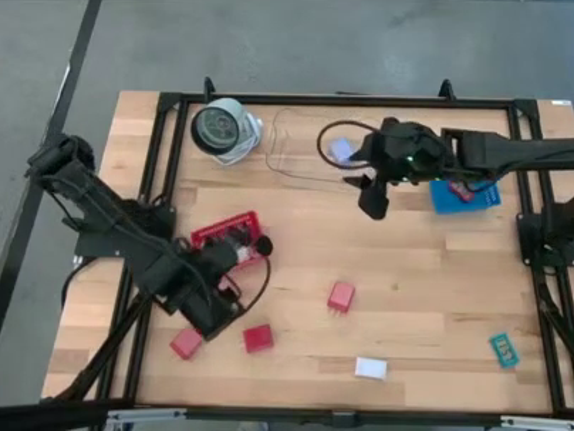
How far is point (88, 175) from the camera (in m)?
0.648
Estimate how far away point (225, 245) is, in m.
0.789
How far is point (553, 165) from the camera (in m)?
0.678
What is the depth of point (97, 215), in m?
0.629
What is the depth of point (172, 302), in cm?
65.3
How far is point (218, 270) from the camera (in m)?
0.766
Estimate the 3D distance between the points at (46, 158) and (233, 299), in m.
0.367
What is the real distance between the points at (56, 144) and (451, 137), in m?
0.607
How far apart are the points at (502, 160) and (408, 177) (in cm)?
15.5
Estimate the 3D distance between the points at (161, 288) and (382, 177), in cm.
39.5
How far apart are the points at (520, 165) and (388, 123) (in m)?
0.245
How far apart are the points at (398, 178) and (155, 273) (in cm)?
40.9
